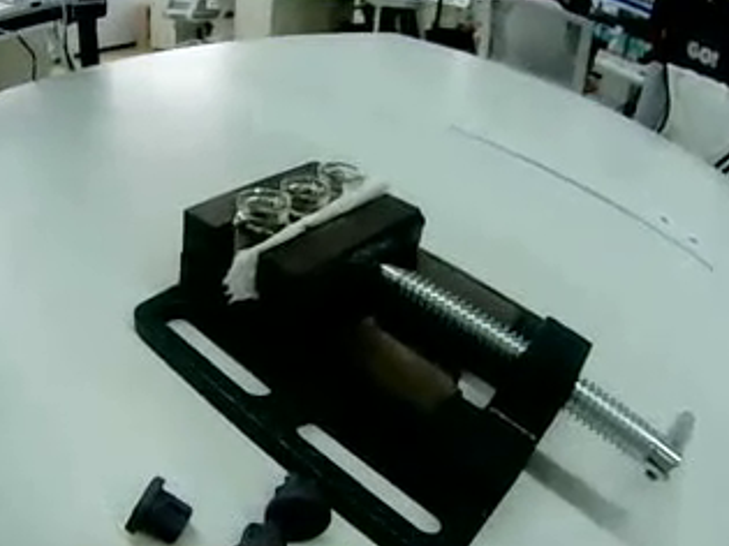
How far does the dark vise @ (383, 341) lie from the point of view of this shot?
16.7 centimetres

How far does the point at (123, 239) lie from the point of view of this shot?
23.2 centimetres

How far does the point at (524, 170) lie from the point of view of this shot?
42.2 centimetres

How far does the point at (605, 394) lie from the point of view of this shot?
14.3 centimetres

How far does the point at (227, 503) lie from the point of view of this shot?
13.1 centimetres

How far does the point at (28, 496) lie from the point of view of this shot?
11.2 centimetres

